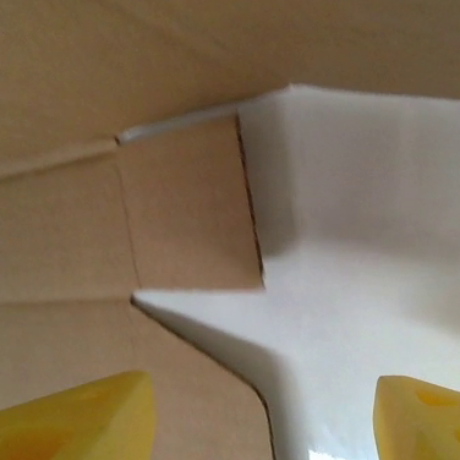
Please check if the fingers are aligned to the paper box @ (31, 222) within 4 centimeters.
No

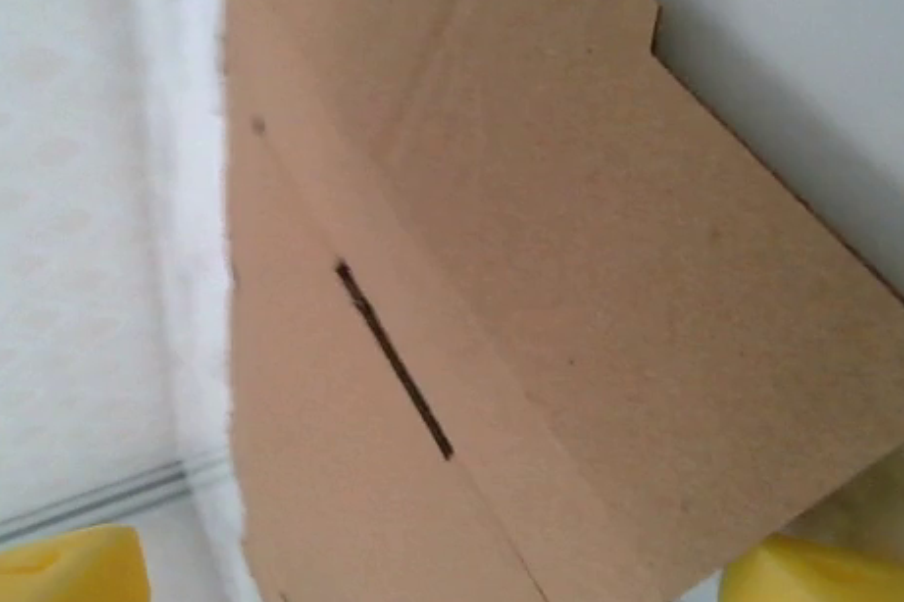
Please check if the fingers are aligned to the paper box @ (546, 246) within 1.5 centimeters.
No

